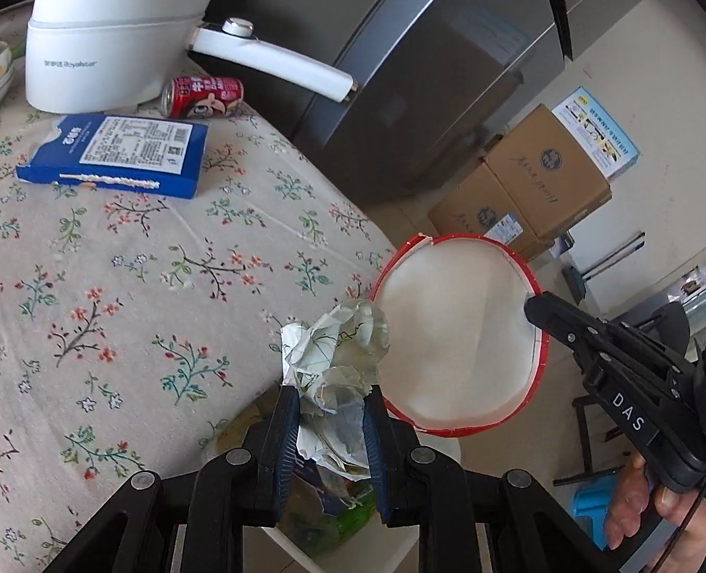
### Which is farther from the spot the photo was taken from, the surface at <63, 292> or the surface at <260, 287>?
The surface at <260, 287>

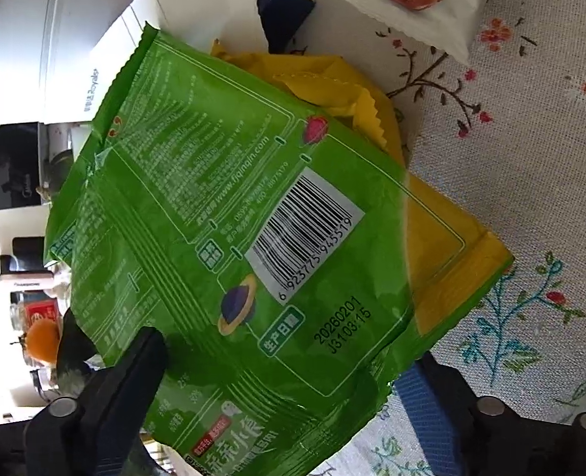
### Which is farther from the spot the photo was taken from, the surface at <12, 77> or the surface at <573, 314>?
The surface at <12, 77>

